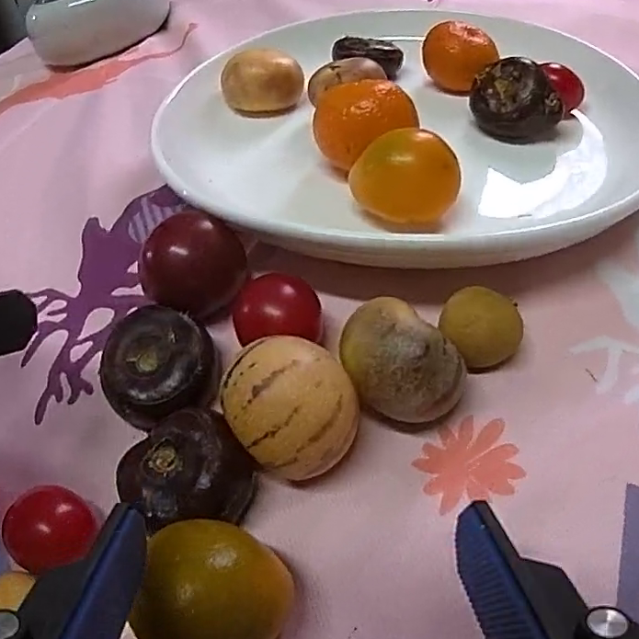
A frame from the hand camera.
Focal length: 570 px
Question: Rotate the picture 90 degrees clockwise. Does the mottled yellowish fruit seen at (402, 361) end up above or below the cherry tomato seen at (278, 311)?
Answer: below

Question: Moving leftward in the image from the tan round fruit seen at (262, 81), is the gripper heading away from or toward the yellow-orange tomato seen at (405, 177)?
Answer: away from

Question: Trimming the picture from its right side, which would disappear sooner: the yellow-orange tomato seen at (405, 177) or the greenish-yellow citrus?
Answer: the yellow-orange tomato

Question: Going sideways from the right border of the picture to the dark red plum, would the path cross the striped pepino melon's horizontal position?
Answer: yes

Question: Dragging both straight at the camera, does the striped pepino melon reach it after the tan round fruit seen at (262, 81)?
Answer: no

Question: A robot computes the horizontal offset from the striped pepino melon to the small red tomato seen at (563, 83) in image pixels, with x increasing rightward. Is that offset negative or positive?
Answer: positive

